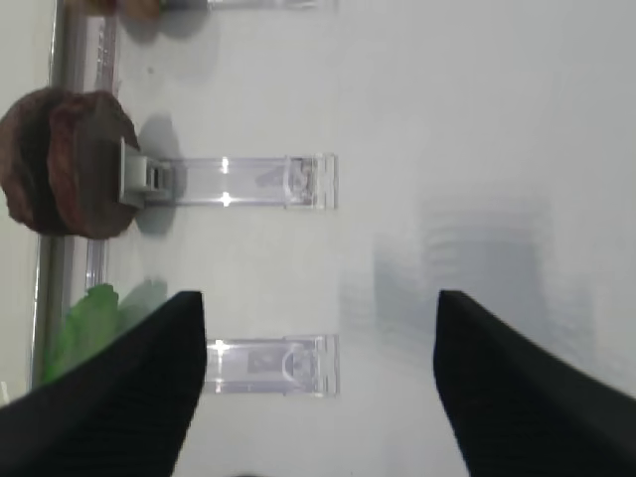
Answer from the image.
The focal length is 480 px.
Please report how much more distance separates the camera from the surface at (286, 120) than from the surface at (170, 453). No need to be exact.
25 cm

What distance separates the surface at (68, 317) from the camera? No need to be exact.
27 cm

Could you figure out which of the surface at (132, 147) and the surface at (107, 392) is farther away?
the surface at (132, 147)

